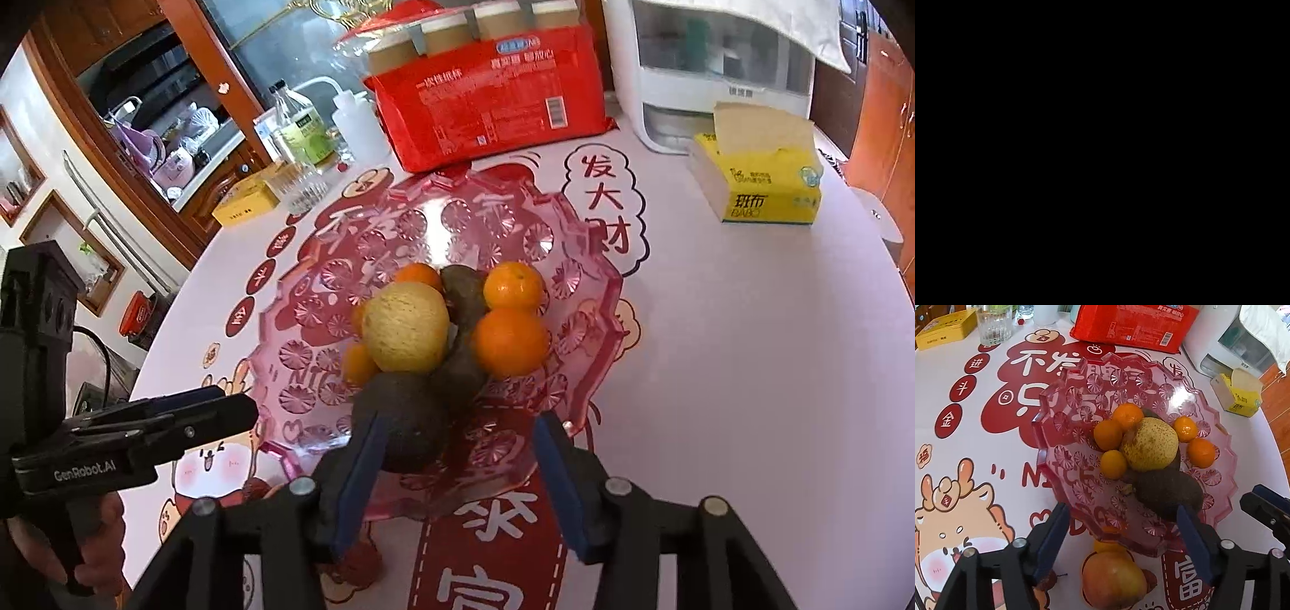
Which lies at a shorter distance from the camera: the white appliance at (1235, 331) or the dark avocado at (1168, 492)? the dark avocado
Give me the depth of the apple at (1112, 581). 13.8cm
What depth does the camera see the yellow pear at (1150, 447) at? 19.6cm
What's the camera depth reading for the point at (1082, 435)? 24.1cm
